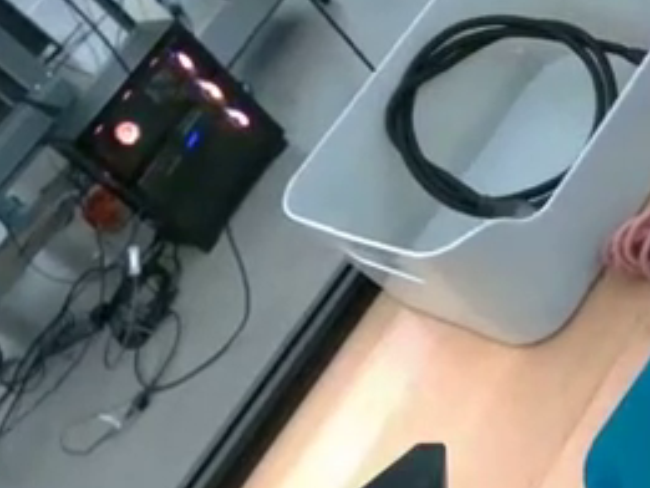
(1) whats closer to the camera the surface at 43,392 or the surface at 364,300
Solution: The surface at 364,300
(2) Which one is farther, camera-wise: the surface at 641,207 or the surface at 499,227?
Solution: The surface at 641,207
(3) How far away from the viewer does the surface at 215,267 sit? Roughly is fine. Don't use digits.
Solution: Eight feet
